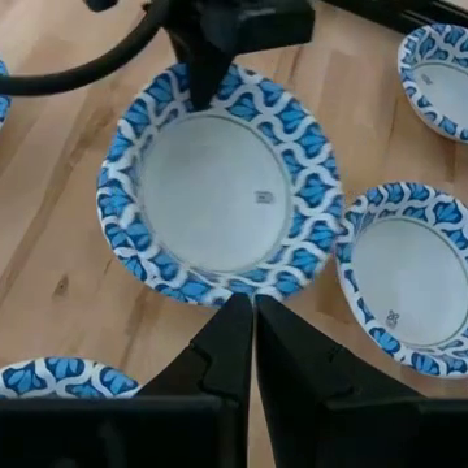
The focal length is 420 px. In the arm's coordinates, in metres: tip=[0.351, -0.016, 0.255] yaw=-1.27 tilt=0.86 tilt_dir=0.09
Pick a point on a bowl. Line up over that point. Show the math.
Bowl: at (220, 195)
Spot straight below the gripper: (153, 410)
Offset right in the picture ≈ 0.040 m
Offset up in the picture ≈ 0.168 m
Picture right, in the arm's axes = (cos(yaw), sin(yaw)) = (cos(-1.27), sin(-1.27)) = (0.296, -0.955)
Picture up, in the arm's axes = (-sin(yaw), cos(yaw)) = (0.955, 0.296)
Move = offset right * picture right + offset up * picture up = 0.040 * (0.296, -0.955) + 0.168 * (0.955, 0.296) = (0.172, 0.012) m
Goal = tip + move = (0.351, -0.016) + (0.172, 0.012) = (0.523, -0.004) m
Length of the move = sqrt(0.172^2 + 0.012^2) = 0.172 m
Lined up to begin with (within 0.02 m)? 0.172 >= 0.02, so no
